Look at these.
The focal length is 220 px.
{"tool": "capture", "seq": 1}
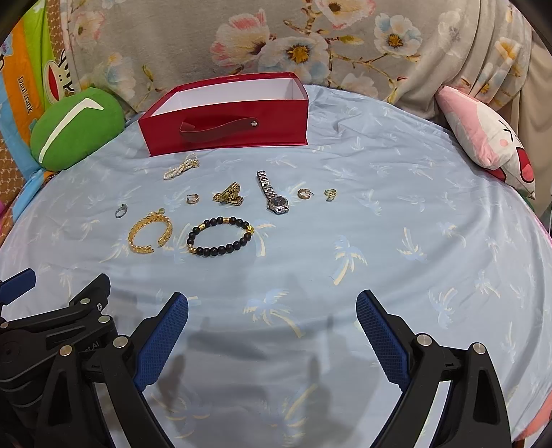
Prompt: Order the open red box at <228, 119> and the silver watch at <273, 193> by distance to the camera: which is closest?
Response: The silver watch.

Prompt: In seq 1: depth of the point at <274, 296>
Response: 7.3 inches.

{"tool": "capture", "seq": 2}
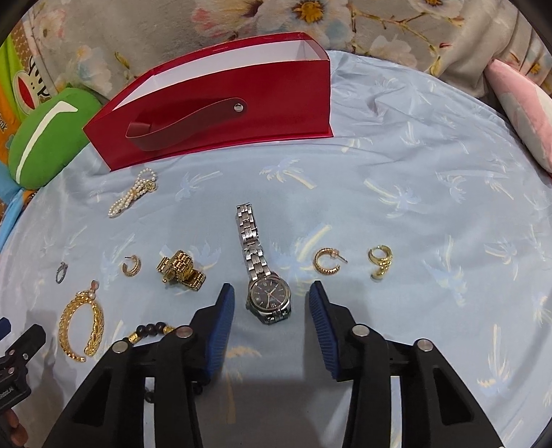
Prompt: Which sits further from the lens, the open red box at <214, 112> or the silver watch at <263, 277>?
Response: The open red box.

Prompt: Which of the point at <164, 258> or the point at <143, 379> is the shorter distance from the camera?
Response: The point at <143, 379>.

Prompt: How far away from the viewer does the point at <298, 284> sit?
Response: 5.1 inches.

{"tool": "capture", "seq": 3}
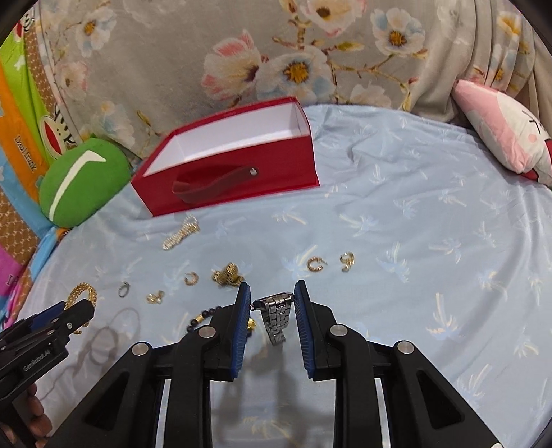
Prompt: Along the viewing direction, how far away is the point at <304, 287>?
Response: 4.3 inches.

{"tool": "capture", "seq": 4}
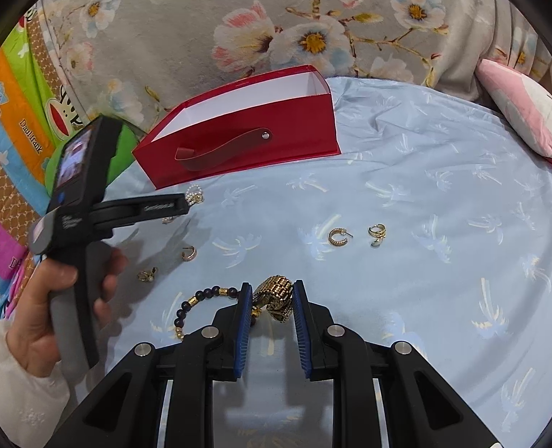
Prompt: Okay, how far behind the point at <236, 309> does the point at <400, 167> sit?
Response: 6.2 inches.

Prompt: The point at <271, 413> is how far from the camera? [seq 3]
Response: 5.0 inches.

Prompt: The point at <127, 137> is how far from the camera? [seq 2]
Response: 7.7 inches.

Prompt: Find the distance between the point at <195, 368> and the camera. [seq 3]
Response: 2.1 inches.

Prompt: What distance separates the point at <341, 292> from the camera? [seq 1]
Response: 7.4 inches.

